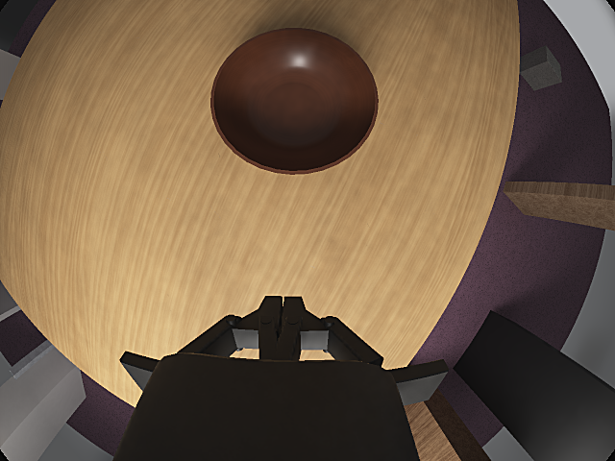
Depth comparison of the bowl at (x=294, y=101) and the surface at (x=113, y=398): the farther is the surface at (x=113, y=398).
In the real scene, the bowl at (x=294, y=101) and the surface at (x=61, y=184) are separated by 34 cm, point to point.
Looking at the surface at (x=352, y=230) and the surface at (x=443, y=346), the one further back is the surface at (x=443, y=346).
